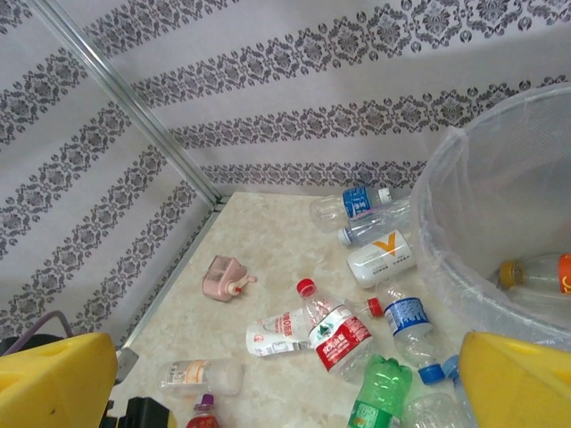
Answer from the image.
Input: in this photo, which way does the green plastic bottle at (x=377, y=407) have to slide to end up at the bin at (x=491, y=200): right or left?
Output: right
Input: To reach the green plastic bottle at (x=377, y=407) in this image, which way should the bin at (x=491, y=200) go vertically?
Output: down
